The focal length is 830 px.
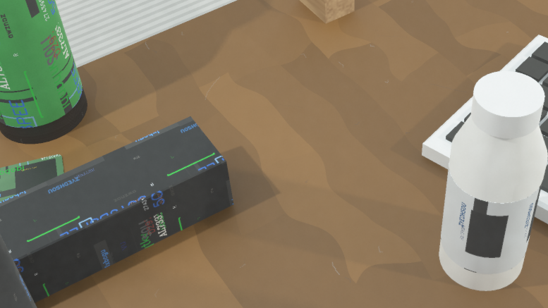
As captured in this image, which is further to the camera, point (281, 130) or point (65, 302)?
point (281, 130)

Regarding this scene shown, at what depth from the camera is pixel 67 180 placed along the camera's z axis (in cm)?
45.9

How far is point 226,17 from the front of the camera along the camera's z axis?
0.617 m

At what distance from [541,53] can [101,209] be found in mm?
296

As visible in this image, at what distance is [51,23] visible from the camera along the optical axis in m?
0.495

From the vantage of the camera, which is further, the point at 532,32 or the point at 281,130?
the point at 532,32

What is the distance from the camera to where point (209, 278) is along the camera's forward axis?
0.454m

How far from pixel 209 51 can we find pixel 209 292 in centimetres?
20.7

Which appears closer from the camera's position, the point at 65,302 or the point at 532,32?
the point at 65,302

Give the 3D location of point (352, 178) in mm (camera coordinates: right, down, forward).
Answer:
(47, 15, 497)

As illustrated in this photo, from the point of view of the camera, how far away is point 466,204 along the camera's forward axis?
395 mm

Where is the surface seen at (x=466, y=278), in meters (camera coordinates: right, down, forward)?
(0.100, 0.064, 0.432)

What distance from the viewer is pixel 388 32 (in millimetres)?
591

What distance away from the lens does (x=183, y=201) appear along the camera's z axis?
0.463 metres

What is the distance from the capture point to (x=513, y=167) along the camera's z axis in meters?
0.372

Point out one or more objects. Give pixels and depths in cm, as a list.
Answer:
- bottle (494, 182): 37.6 cm

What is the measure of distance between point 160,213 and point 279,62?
0.166 metres

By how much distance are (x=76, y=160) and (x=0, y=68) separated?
0.074 metres
